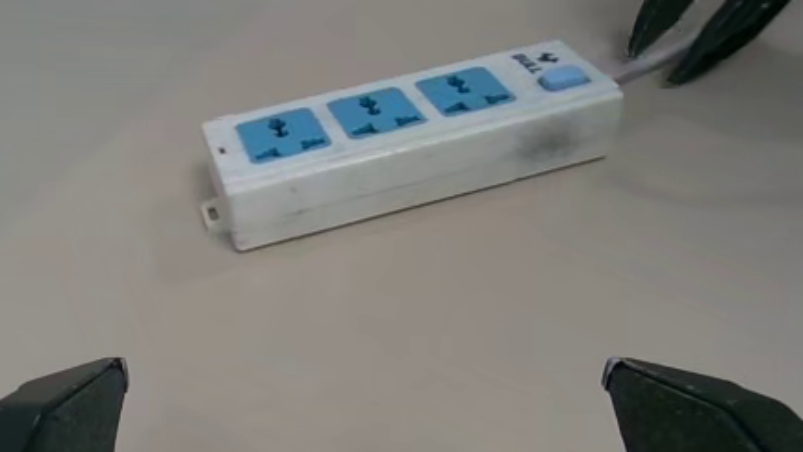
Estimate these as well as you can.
**Question:** Tell me how far into the scene the power strip near (316,163) sits, measured from the camera.
A. 0.29 metres
B. 0.49 metres
**Answer:** A.

**Question:** The length of the power strip near (316,163) is what?
A. 0.10 metres
B. 0.06 metres
C. 0.17 metres
D. 0.03 metres
**Answer:** C.

